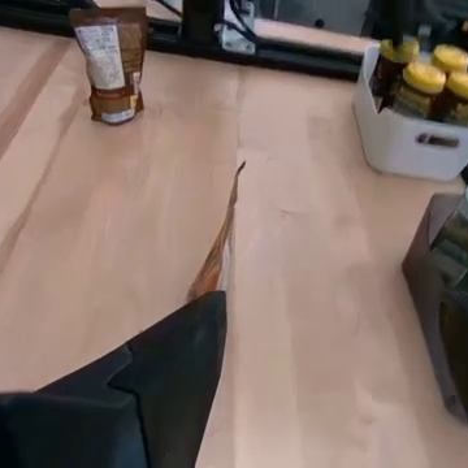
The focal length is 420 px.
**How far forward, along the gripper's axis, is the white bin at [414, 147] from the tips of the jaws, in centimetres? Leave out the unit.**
40.7

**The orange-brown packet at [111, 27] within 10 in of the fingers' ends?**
No.

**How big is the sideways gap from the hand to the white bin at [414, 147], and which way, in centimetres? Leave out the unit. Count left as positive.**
-13.5

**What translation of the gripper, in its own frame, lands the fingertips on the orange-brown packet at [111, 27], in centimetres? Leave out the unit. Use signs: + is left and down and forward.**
[19.2, -10.4, 37.1]

